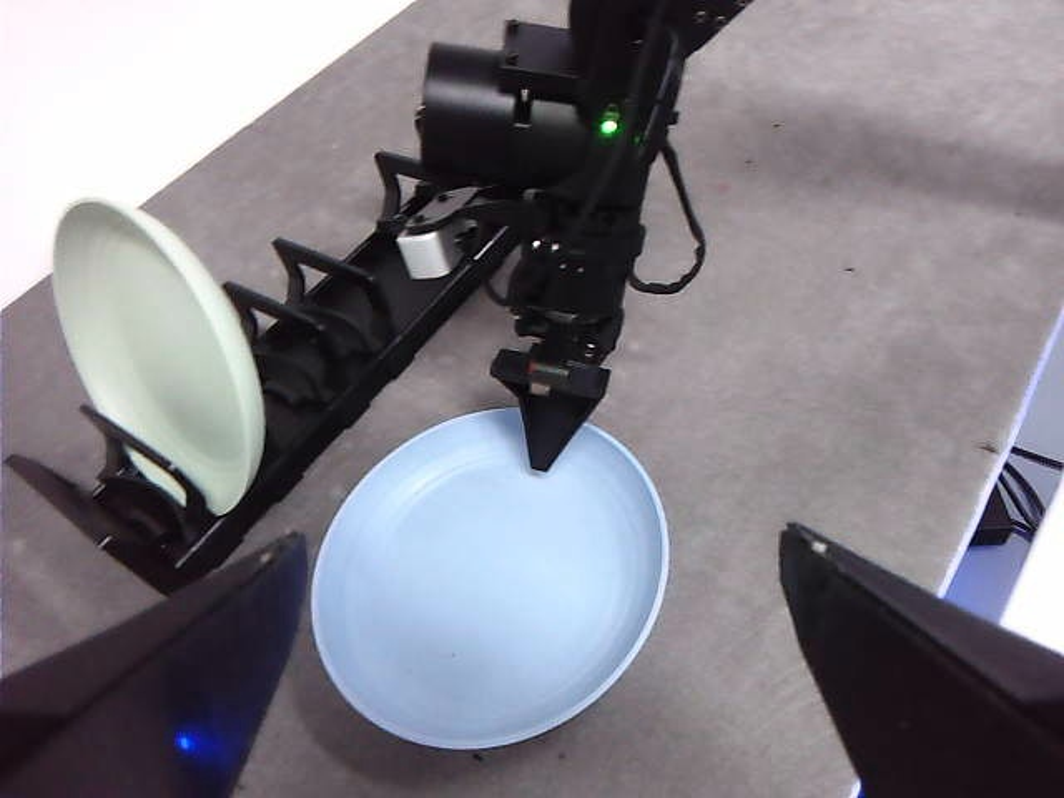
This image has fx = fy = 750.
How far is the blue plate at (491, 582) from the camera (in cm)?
42.7
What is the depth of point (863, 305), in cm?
50.0
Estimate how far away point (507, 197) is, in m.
0.380
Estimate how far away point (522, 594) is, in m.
0.417
